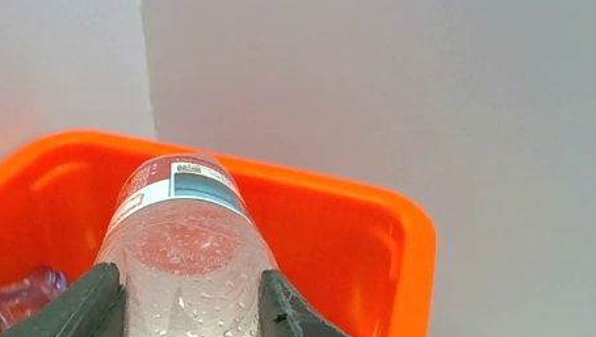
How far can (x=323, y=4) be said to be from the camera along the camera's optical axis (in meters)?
0.494

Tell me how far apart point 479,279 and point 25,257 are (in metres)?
0.435

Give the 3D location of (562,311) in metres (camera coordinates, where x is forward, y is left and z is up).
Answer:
(0.585, -0.254, -0.141)

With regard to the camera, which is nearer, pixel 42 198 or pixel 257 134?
pixel 42 198

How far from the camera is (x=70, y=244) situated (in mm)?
443

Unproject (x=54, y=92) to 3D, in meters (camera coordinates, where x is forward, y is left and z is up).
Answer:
(0.445, 0.199, 0.063)

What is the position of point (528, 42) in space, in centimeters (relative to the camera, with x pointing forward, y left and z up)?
(46.8, -17.1, 9.4)

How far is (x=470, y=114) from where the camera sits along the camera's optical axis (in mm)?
512

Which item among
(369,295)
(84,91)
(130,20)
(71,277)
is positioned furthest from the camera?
(130,20)

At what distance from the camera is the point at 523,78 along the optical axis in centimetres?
48.3

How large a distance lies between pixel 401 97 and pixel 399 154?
0.057 metres

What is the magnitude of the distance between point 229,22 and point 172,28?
0.060 meters

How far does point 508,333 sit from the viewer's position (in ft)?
2.033

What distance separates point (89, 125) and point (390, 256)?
11.65 inches

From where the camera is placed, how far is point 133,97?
561 millimetres

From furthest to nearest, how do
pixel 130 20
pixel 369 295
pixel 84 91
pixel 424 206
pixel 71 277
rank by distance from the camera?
pixel 424 206 → pixel 130 20 → pixel 84 91 → pixel 71 277 → pixel 369 295

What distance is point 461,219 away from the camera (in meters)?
0.568

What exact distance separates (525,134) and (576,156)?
4.4cm

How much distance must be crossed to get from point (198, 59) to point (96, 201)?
0.187m

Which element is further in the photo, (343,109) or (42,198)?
(343,109)

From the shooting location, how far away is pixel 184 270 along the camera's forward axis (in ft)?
0.433

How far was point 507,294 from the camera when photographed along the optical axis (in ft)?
1.953

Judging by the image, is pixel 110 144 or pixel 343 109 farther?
pixel 343 109
